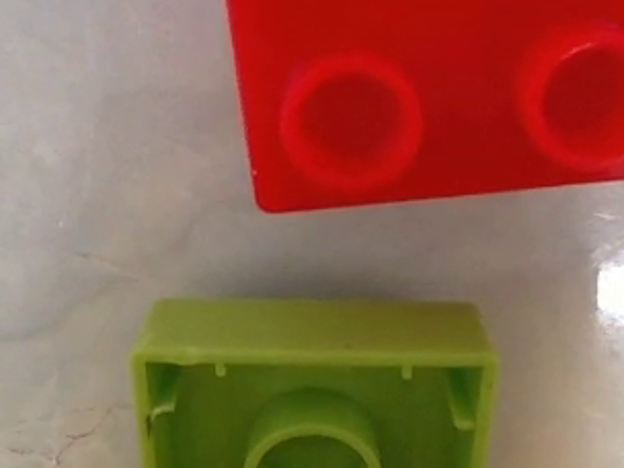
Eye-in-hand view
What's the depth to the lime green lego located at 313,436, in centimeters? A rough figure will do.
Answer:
8 cm.
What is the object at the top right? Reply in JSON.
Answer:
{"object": "red toy brick"}
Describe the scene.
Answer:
Two plastic toy bricks lie on a pale, shiny, marbled surface. A red one with round studs is partly in view at the top right, and a green one at the bottom shows its hollow underside. Both are cut off by the edges of the photo.
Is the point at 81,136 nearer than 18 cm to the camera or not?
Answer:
Yes.
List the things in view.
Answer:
Two toy bricks on a pale surface
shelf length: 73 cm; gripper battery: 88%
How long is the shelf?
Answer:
The shelf is 73 cm long.
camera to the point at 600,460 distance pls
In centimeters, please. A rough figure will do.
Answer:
9 cm.
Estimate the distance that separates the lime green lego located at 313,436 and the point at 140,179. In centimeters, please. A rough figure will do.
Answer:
3 cm.
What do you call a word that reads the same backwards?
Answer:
A palindrome
